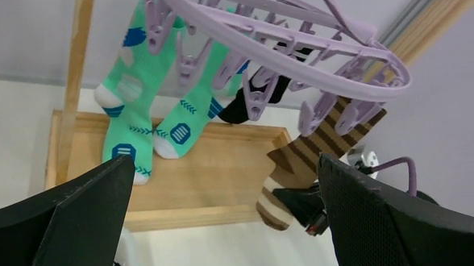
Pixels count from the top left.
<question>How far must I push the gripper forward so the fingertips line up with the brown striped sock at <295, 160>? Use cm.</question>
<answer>20.7 cm</answer>
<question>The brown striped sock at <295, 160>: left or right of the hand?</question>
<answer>right</answer>
